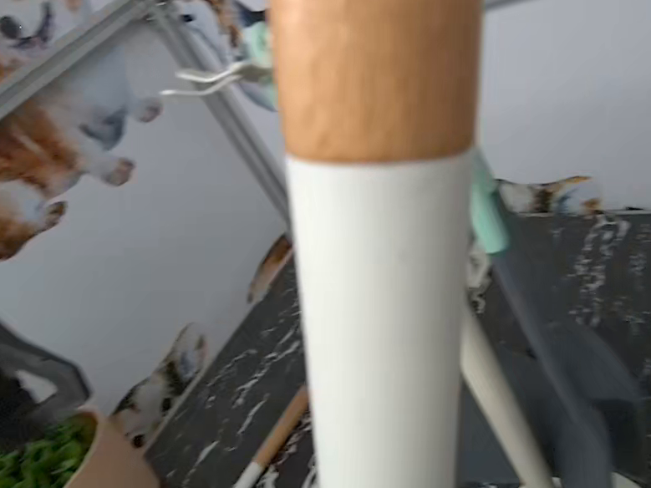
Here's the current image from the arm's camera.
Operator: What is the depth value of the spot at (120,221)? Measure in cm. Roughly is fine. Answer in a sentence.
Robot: In this image, the depth of the spot at (120,221) is roughly 84cm.
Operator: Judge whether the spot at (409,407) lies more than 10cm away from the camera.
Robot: no
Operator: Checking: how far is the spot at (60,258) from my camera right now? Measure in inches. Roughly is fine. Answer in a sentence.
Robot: The spot at (60,258) has a depth from the camera of 31in.
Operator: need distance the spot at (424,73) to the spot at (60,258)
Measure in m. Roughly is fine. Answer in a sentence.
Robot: Taking depth into account, the spot at (424,73) and the spot at (60,258) are 0.82m apart.
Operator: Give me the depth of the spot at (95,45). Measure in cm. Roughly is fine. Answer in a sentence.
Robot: The distance between the lens and the spot at (95,45) is 80cm.
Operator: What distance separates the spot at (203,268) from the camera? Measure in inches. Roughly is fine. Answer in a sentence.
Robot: From the viewpoint of this photo, the spot at (203,268) is 36in away.
